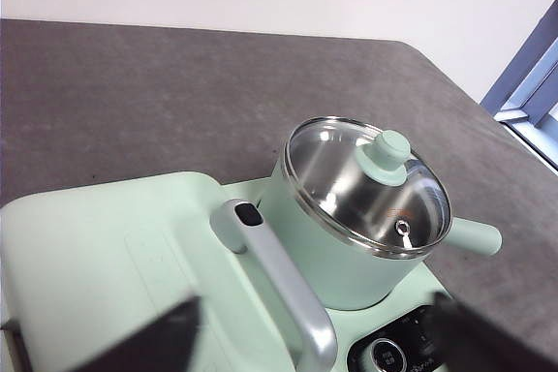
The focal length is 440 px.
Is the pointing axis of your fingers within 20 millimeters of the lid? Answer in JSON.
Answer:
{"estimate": false}
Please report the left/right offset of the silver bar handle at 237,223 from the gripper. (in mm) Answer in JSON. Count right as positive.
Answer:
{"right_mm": -58}
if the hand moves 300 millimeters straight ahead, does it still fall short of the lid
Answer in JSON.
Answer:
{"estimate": false}
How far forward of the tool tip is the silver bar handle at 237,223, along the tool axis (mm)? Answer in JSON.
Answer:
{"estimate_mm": 185}
